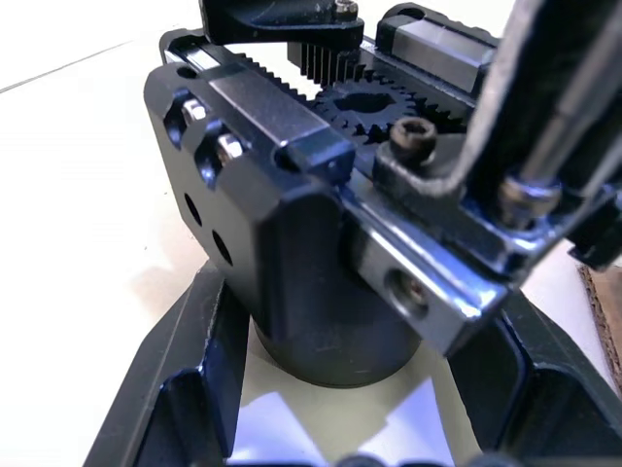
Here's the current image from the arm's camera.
At what distance from the camera does the spot at pixel (532, 341) appear? In metres, please. Round it.
Answer: Measured from the camera, the spot at pixel (532, 341) is 0.06 meters away.
Please tell me the depth of the spot at pixel (279, 390) as seen from the camera. In metres, please. Round it.
Answer: The picture puts the spot at pixel (279, 390) at a depth of 0.09 meters.
What is the Euclidean distance between the spot at pixel (592, 258) and the spot at pixel (119, 392)? In metres, please. Round it.
Answer: Straight-line distance, the spot at pixel (592, 258) to the spot at pixel (119, 392): 0.07 meters.
